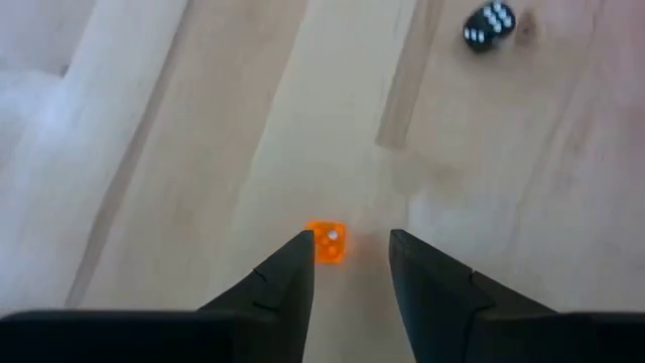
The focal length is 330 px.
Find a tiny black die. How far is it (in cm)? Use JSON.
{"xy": [489, 24], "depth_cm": 12.2}
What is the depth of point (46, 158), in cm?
12.9
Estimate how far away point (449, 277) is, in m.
0.07
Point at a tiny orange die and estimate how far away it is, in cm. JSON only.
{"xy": [326, 243], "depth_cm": 11.4}
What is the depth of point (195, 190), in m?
0.13
